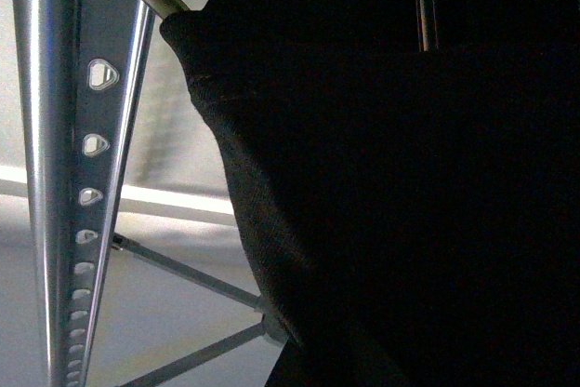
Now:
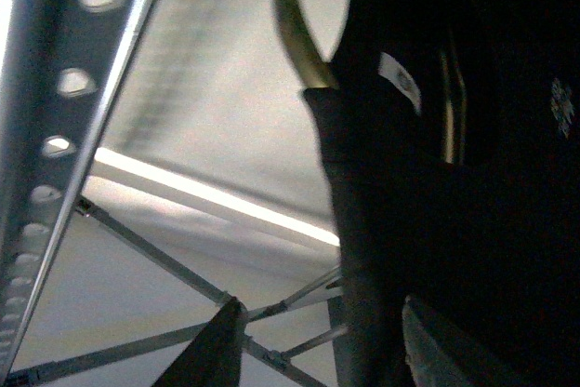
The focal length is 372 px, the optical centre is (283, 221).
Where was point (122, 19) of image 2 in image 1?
[119, 89]
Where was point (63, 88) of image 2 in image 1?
[87, 150]
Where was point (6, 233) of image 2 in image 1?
[62, 274]
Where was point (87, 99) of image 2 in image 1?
[106, 154]
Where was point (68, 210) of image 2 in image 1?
[106, 246]
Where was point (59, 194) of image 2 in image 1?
[98, 234]
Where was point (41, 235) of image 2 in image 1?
[89, 271]
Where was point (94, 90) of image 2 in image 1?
[109, 147]
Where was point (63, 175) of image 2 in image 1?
[98, 217]
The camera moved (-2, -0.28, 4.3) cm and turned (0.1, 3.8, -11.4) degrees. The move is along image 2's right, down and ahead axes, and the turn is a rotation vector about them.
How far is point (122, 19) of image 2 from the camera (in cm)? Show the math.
In image 1: (119, 89)
Lens distortion: small
Corrected for the turn = (119, 89) rotated by (-0.1, -3.8, 11.4) degrees = (119, 53)
Shift in y = 53 - 19 = 34 px
Pixels from centre = 53 - 221 = -168 px
Depth = (focal length * move down - pixels from centre * move ahead) / shift = (372 * (-0.28) - (-168) * 4.3) / 34 = (-104.16 - (-722.4)) / 34 = 618.24 / 34 = 18.2 cm
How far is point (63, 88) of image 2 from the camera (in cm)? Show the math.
In image 1: (87, 150)
Lens distortion: small
Corrected for the turn = (87, 150) rotated by (-0.1, -3.8, 11.4) degrees = (73, 107)
Shift in y = 107 - 88 = 19 px
Pixels from centre = 107 - 221 = -114 px
Depth = (focal length * move down - pixels from centre * move ahead) / shift = (372 * (-0.28) - (-114) * 4.3) / 19 = (-104.16 - (-490.2)) / 19 = 386.04 / 19 = 20.3 cm
